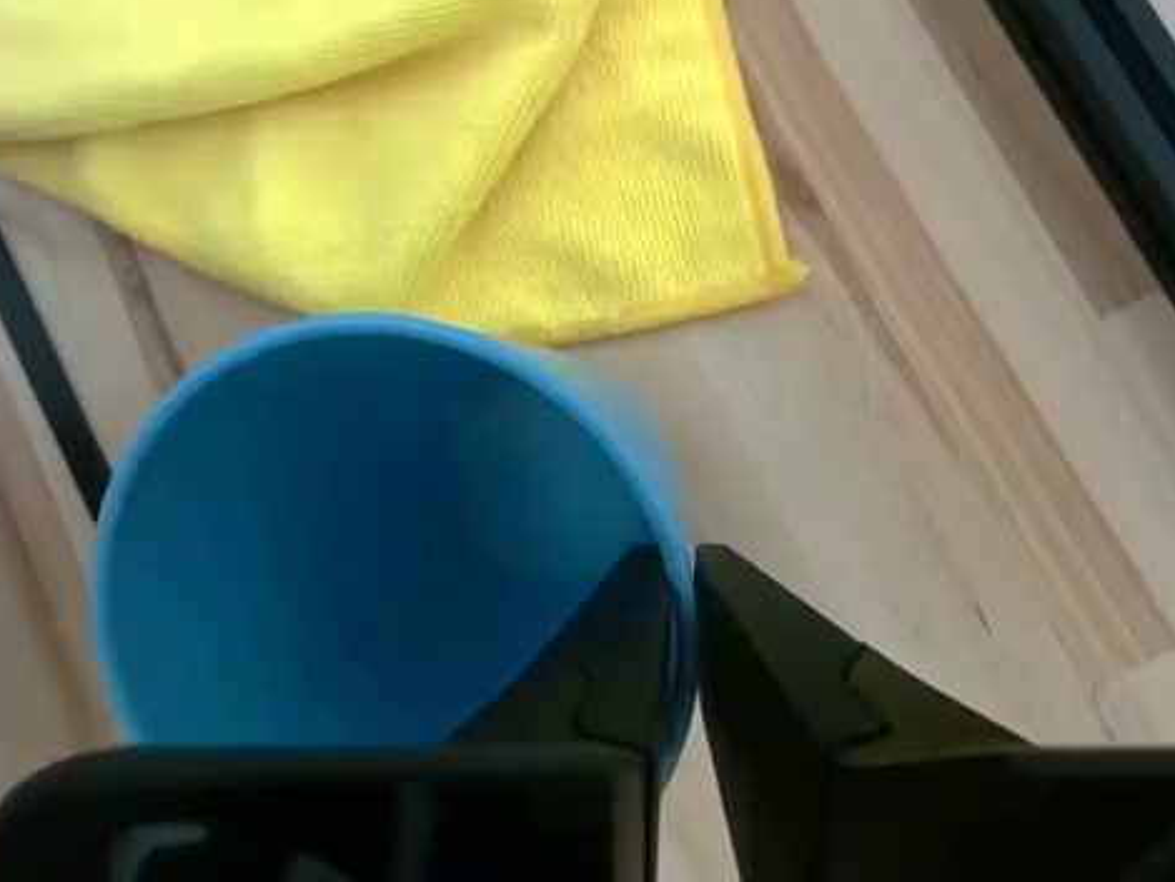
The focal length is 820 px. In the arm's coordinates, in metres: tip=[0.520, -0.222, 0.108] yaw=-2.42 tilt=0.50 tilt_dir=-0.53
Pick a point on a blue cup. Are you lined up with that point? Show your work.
Blue cup: at (359, 544)
Where the gripper would land: (721, 553)
Gap right in the picture ≈ -0.063 m
Gap up in the picture ≈ 0.003 m
Picture right, in the arm's axes = (cos(yaw), sin(yaw)) = (cos(-2.42), sin(-2.42)) = (-0.751, -0.661)
Picture up, in the arm's axes = (-sin(yaw), cos(yaw)) = (0.661, -0.751)
Move = gap right × picture right + gap up × picture up = -0.063 × (-0.751, -0.661) + 0.003 × (0.661, -0.751) = (0.049, 0.039) m
Target = tip + move = (0.520, -0.222) + (0.049, 0.039) = (0.569, -0.183) m
Distance to move = √(0.049² + 0.039²) = 0.063 m
Lined up (within 0.02 m)? 0.063 ≥ 0.02, so no
